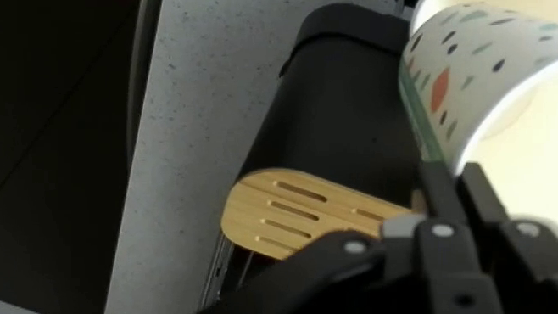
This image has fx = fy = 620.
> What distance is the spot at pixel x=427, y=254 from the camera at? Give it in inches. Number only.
4.6
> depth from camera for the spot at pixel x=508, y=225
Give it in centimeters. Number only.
12.7
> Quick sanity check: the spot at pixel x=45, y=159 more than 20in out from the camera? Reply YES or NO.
YES
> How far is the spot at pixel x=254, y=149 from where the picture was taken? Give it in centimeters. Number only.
27.6
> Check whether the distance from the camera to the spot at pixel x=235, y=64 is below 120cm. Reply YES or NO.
YES
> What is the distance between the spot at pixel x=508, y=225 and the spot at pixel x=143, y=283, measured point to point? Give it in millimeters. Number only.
676
